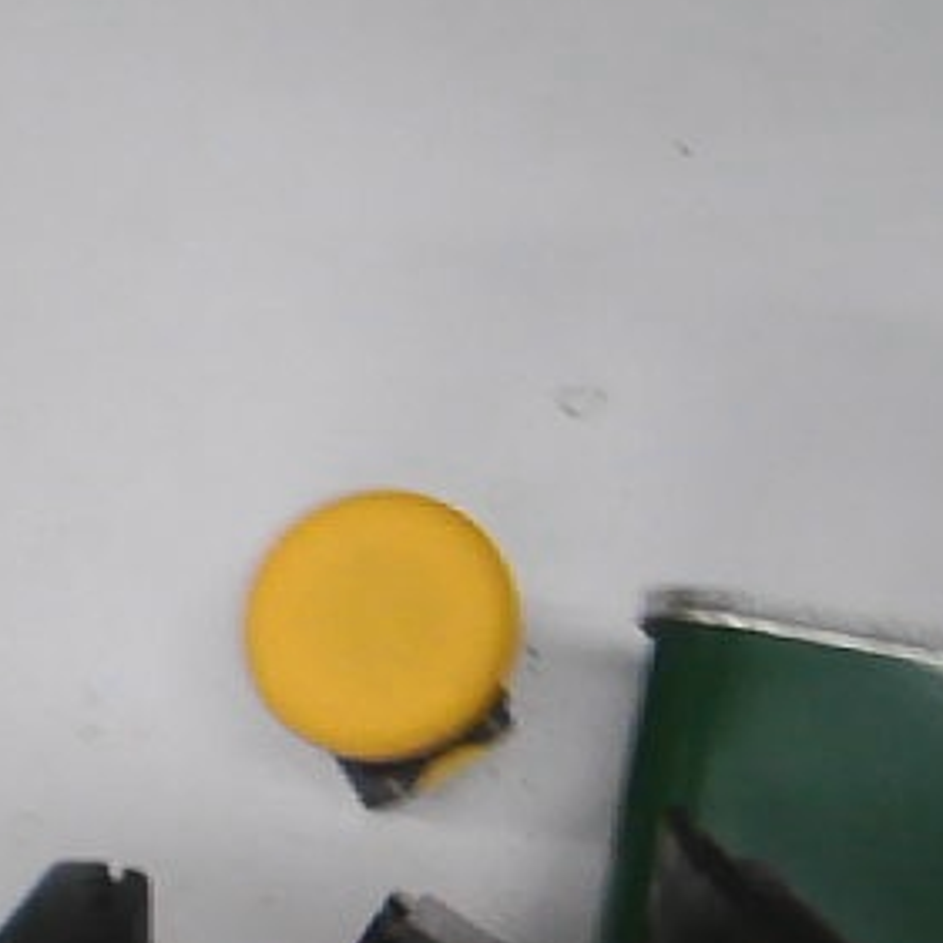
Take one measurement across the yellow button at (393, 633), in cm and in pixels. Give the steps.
Actual size ≈ 3.8 cm
Edges: (270, 708), (508, 563)
Apparent size = √((508 - 270)² + (708 - 563)²) = 279 px
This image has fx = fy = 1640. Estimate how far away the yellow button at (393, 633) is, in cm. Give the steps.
Depth = focal length · actual size / apparent size = 1640 · 3.8 / 279 = 22.3 cm
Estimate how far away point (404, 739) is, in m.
0.221
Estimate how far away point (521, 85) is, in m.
0.324
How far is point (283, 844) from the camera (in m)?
0.290
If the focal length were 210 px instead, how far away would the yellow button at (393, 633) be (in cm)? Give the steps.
Depth = focal length · actual size / apparent size = 210 · 3.8 / 279 = 2.9 cm
